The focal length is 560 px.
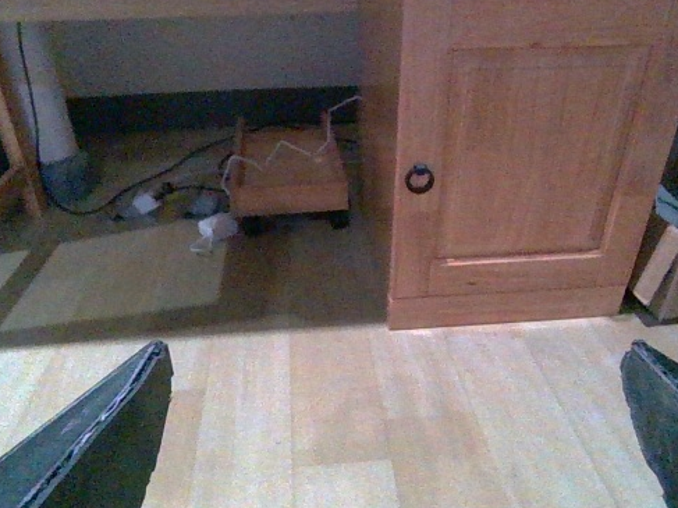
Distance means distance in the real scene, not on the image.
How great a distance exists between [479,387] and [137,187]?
1.018 metres

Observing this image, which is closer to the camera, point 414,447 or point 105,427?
point 105,427

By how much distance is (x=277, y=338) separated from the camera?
0.934 metres

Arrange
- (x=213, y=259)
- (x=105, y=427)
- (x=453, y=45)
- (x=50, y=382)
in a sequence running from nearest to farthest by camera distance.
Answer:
(x=105, y=427), (x=453, y=45), (x=50, y=382), (x=213, y=259)

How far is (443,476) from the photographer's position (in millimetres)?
708

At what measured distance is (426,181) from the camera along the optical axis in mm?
797

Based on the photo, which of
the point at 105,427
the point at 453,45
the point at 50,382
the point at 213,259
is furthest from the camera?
the point at 213,259

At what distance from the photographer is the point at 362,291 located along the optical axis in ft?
3.401

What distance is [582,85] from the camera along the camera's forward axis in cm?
73.7

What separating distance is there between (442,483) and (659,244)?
1.722ft

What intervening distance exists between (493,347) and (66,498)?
0.885m

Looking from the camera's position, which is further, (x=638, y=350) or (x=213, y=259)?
(x=213, y=259)

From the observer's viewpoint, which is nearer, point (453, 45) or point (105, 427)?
point (105, 427)

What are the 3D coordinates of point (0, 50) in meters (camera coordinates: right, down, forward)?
(-0.709, -0.427, 1.151)

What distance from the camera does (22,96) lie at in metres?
1.218

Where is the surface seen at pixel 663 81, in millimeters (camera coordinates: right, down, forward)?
(446, -237, 743)

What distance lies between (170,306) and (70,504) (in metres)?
0.986

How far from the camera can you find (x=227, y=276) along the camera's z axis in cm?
109.1

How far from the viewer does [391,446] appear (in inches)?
29.47

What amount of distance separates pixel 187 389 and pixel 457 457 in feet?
1.333

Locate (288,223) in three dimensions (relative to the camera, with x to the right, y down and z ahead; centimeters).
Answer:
(-11.3, -7.0, 125.5)

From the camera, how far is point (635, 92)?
74.9cm

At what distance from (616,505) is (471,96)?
542 mm
